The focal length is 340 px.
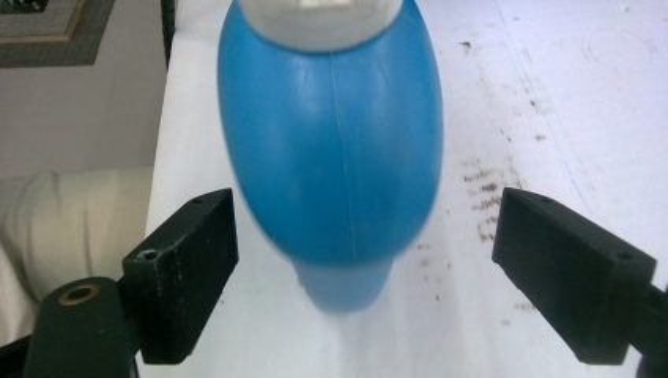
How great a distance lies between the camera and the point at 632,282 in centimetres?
6.4

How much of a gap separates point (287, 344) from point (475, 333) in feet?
0.36

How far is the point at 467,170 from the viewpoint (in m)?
0.24

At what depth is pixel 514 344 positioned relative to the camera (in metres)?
0.20

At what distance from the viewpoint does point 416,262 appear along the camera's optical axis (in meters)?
0.22

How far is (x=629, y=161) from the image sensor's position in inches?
9.60

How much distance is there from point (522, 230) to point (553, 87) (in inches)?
9.56

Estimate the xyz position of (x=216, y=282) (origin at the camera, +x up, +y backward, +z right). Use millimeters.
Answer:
(-24, -87, -30)

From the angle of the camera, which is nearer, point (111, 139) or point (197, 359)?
point (197, 359)

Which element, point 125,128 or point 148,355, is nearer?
point 148,355

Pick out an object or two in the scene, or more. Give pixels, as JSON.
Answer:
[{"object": "bottle", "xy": [334, 148]}]

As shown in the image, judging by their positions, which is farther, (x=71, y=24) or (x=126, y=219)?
(x=71, y=24)

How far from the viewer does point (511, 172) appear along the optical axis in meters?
0.24

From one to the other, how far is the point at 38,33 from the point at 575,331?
5.340 feet

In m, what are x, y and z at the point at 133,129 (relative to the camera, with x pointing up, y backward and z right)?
(0.177, -1.029, -0.605)

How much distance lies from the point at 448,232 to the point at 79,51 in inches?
55.99

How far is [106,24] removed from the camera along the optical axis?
3.983 feet

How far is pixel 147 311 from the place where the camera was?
67mm
